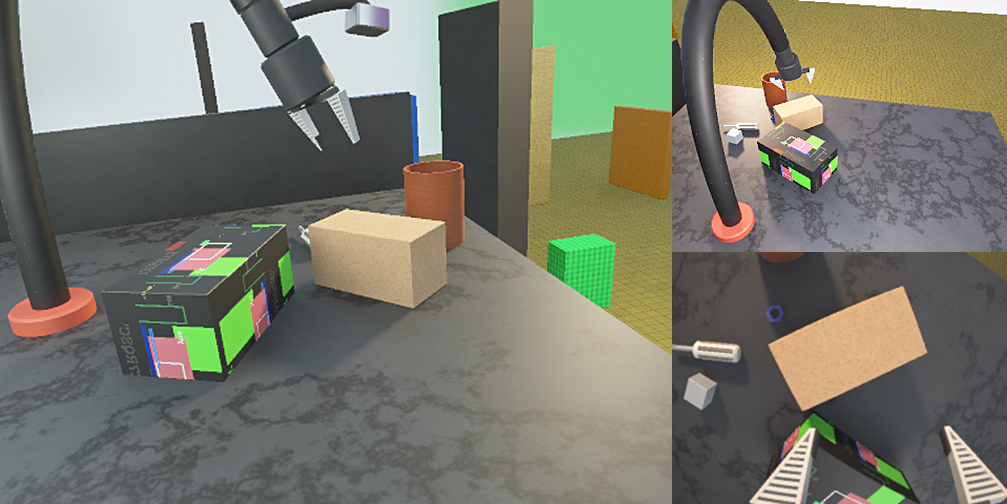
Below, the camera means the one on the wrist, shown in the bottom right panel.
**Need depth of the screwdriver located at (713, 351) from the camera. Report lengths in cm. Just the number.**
23.8

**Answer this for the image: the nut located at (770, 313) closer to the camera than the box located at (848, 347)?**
no

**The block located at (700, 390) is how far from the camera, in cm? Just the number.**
23.9

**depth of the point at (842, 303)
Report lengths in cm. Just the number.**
26.0

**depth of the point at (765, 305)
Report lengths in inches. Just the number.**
9.9

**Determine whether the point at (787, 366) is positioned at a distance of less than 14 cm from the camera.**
no

